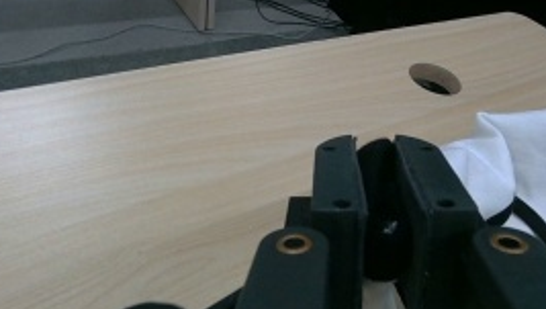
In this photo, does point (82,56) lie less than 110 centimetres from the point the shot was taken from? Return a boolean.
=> False
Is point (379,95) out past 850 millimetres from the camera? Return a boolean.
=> False
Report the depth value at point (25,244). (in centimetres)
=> Roughly 22.4 centimetres.
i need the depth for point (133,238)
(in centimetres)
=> Roughly 23.2 centimetres.
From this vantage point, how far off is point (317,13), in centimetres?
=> Roughly 197.5 centimetres.
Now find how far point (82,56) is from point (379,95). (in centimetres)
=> Roughly 138.2 centimetres.
